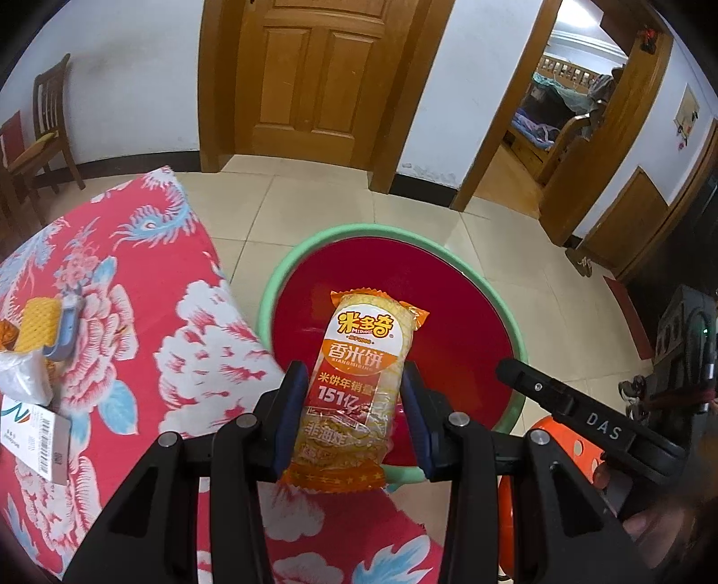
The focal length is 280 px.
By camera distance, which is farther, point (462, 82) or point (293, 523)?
point (462, 82)

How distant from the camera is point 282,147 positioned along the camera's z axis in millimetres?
1296

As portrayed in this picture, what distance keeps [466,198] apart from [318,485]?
151.0cm

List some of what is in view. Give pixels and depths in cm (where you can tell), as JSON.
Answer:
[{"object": "white box", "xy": [32, 431]}, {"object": "clear bag", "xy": [23, 378]}, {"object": "red floral cloth", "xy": [135, 315], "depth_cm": 15.6}, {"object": "orange rice cracker packet", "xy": [366, 355], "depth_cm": 11.4}]

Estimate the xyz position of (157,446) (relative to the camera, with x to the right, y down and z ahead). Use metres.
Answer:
(-0.059, 0.044, 0.057)

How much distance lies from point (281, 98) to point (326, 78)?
0.803 ft

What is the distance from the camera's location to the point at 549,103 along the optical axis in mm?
2451

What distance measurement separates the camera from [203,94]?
32.65 inches

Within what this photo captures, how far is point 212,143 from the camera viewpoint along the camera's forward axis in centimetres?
105.1

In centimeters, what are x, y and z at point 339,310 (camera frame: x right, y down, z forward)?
(-0.9, 0.6, 13.2)

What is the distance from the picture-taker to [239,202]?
1081 mm

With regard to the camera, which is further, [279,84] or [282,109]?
[282,109]

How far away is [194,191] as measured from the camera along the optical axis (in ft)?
3.527

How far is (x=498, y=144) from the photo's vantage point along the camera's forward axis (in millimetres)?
1052

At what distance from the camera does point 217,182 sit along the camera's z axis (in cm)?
114.0

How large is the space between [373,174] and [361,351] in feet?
4.257

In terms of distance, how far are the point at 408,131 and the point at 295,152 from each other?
63.0 centimetres
